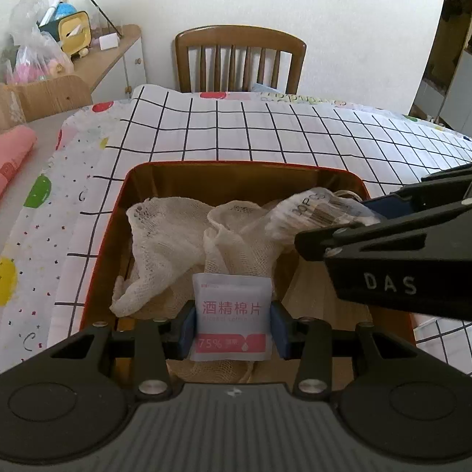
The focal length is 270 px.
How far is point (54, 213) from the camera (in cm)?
24.5
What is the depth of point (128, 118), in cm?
30.7
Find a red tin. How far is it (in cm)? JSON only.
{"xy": [105, 247], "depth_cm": 15.2}
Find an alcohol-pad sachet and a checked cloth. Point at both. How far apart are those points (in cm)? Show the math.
Alcohol-pad sachet: at (231, 320), depth ≈ 13.7 cm
Checked cloth: at (272, 127), depth ≈ 33.9 cm
Offset across the image ≈ 20.1 cm
Depth offset = 33.9 - 13.7 = 20.2 cm
Straight-line distance = sqrt(offset across the image^2 + depth offset^2) = sqrt(20.1^2 + 20.2^2) = 28.5 cm
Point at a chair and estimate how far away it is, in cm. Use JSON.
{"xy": [241, 37], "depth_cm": 74.3}
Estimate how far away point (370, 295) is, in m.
0.082
